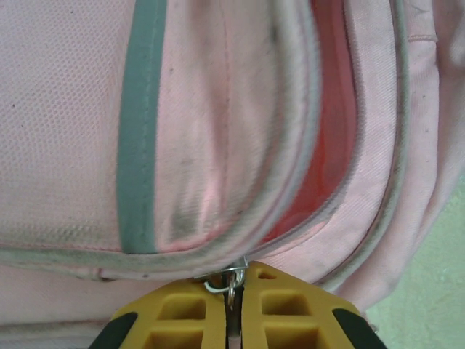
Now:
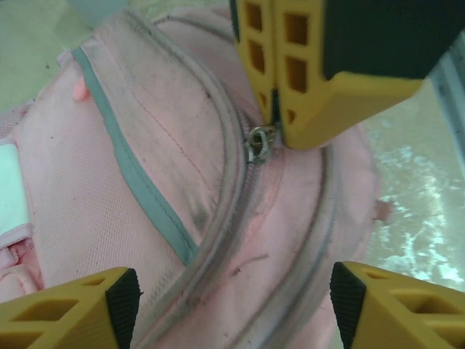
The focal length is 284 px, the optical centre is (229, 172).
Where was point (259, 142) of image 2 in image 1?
moved
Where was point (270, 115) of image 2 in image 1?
moved
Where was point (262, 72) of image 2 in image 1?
moved
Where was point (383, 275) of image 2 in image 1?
on the gripper
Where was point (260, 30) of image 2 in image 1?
moved
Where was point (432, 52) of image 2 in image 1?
moved
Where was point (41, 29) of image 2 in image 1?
out of view
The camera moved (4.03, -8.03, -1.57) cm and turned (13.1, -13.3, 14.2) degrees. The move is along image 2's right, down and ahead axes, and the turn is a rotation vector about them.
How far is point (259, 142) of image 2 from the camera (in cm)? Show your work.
Same point in image 1: it moved, so can't triangulate
Estimated depth ≈ 10.0 cm
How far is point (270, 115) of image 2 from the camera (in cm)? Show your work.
Same point in image 1: it moved, so can't triangulate
Estimated depth ≈ 9.8 cm
